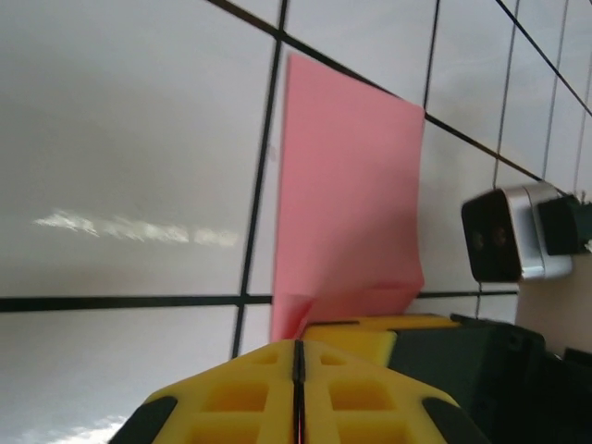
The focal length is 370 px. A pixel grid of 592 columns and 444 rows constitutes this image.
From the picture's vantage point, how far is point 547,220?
144 mm

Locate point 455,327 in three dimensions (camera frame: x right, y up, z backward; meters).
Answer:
(0.058, -0.037, -0.131)

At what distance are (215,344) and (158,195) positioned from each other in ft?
0.184

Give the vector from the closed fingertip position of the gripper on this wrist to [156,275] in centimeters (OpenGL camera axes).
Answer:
(-4.5, 1.8, -2.1)

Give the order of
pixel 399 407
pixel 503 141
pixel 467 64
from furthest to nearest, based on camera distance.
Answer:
1. pixel 503 141
2. pixel 467 64
3. pixel 399 407

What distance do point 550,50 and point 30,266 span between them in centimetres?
39.8

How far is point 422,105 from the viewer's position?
198 millimetres

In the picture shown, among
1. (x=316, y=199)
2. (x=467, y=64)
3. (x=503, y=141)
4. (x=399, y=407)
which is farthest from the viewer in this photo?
(x=503, y=141)

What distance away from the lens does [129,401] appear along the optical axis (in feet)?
0.368

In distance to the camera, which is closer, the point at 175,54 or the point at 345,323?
the point at 175,54

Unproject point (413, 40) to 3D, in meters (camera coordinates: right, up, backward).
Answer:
(0.062, 0.096, -0.189)

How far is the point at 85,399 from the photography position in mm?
104

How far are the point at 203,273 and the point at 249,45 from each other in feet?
0.266

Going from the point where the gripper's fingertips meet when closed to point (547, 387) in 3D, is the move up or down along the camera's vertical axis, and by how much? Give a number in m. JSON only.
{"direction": "down", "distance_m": 0.024}

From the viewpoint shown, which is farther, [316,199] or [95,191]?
[316,199]

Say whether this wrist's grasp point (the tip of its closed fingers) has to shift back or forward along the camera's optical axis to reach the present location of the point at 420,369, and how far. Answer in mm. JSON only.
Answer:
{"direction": "forward", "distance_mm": 34}

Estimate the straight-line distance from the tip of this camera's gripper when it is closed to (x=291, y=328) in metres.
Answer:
0.058

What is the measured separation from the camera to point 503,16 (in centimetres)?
25.2

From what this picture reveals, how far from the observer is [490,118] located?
0.824ft

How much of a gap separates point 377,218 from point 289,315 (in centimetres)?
6.7

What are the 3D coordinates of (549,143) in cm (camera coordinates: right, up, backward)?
(23.4, 7.3, -33.1)

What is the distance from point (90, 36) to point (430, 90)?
16.9 centimetres

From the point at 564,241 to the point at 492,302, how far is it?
15.7cm

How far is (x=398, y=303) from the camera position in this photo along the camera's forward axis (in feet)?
0.647

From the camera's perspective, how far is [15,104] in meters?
0.089

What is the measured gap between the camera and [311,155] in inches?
5.93

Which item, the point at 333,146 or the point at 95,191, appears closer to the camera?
the point at 95,191
